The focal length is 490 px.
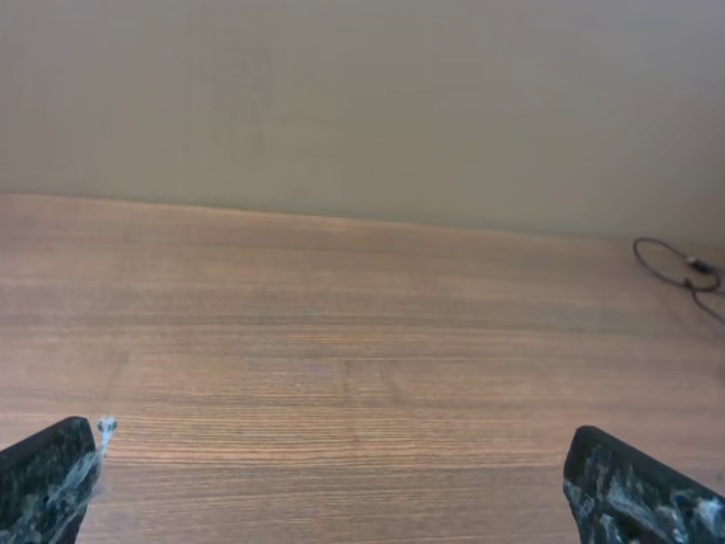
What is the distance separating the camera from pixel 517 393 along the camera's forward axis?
390 mm

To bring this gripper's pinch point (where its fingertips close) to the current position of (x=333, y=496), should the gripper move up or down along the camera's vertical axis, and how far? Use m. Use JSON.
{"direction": "down", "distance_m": 0.096}

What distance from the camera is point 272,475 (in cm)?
28.7

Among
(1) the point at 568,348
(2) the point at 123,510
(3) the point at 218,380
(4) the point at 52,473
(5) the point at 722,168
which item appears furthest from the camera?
(5) the point at 722,168

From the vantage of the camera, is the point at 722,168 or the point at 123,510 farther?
the point at 722,168

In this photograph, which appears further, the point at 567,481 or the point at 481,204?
the point at 481,204

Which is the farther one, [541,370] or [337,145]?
[337,145]

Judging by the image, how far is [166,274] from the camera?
0.45 metres

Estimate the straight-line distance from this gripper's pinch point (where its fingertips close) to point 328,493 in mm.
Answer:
211

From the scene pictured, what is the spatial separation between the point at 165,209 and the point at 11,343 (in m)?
0.27

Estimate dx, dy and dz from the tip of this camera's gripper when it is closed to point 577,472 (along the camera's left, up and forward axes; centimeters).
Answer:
(-4.6, -0.4, -0.1)

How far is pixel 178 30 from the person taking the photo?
0.51 m

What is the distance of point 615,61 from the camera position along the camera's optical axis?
0.59 meters

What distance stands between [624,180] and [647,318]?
234mm

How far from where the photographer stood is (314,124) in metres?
0.58

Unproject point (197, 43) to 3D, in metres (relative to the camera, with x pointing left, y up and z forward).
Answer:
(0.177, 0.245, 0.513)

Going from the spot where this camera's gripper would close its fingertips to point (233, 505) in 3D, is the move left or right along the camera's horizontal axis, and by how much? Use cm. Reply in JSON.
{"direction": "left", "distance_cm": 6.6}

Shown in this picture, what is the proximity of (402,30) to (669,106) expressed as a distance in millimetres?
361

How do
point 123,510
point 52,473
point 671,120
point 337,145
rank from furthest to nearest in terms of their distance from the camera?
point 671,120 > point 337,145 > point 123,510 > point 52,473

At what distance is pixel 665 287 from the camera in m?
0.60

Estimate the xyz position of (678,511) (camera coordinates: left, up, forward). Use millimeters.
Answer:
(-43, -33, 68)

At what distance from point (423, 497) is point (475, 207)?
0.45 meters

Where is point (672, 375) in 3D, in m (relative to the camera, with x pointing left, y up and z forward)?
(-0.276, -0.092, 0.447)

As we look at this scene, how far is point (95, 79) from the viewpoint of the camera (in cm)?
51.4

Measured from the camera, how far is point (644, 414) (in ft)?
1.29

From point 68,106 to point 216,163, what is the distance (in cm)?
16.9

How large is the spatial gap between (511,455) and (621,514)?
27.1cm
